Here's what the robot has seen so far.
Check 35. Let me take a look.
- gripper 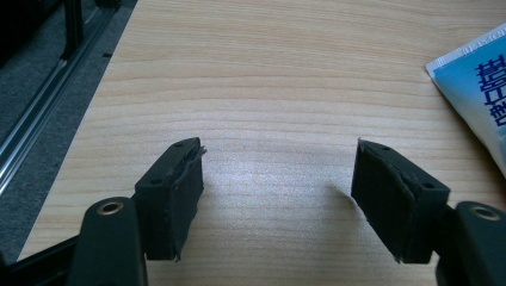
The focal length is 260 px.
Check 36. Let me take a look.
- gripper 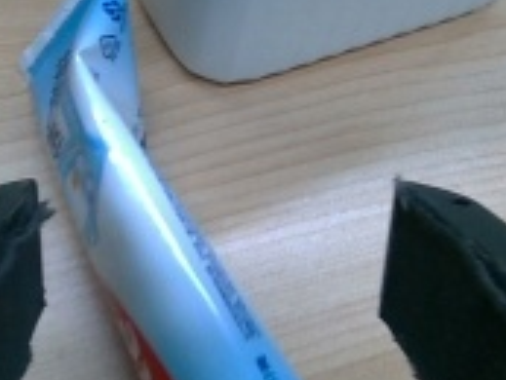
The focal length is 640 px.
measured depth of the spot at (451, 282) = 3.5 inches
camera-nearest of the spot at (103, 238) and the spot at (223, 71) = the spot at (103, 238)
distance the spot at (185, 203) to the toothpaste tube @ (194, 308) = 2.6 inches
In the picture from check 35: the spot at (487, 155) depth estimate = 4.8 inches
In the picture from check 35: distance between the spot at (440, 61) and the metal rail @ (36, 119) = 45.6 inches
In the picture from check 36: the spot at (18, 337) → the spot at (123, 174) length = 2.8 inches
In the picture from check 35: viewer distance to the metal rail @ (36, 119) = 35.7 inches
